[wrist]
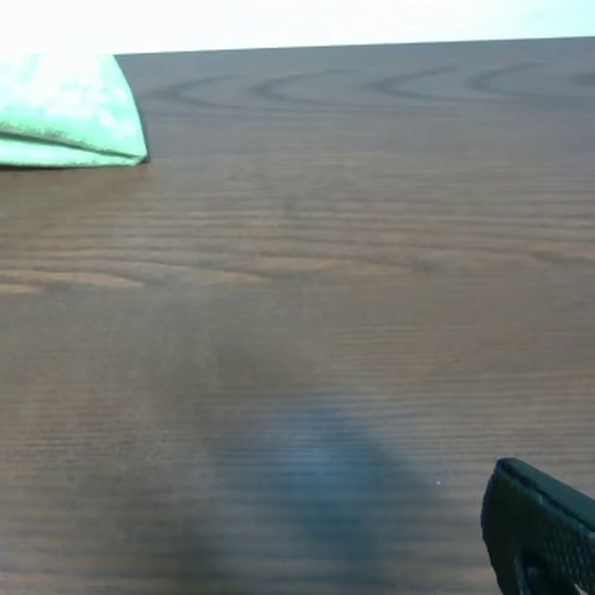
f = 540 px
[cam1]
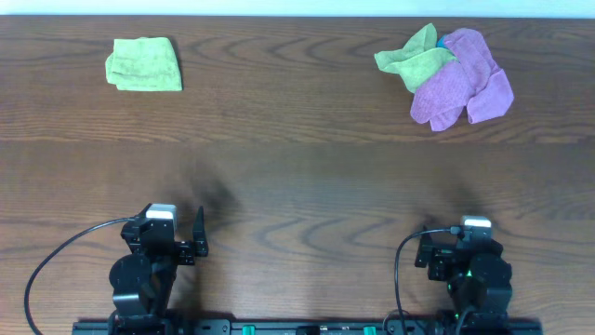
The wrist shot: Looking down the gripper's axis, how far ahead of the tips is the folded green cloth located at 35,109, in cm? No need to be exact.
33 cm or so.
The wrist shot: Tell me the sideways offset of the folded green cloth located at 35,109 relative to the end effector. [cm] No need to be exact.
That's 14 cm to the left.
